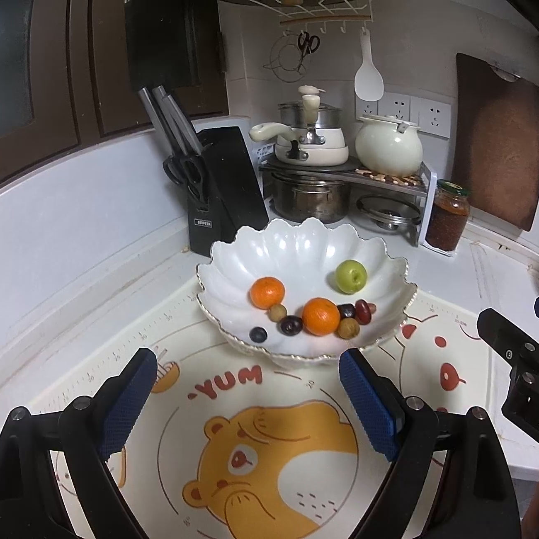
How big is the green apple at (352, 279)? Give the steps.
True span: about 4.7 cm
Opposite edges: (341, 262), (360, 290)
Apparent span = sqrt((360 - 341)^2 + (290 - 262)^2) = 34 px
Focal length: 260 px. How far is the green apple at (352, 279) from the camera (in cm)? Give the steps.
Distance from the camera = focal length * true span / apparent span = 260 * 4.7 / 34 = 35.9 cm
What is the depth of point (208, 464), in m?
0.20
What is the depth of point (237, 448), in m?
0.21
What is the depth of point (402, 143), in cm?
39.3
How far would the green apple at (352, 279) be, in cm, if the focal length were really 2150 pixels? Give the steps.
Distance from the camera = focal length * true span / apparent span = 2150 * 4.7 / 34 = 297.2 cm
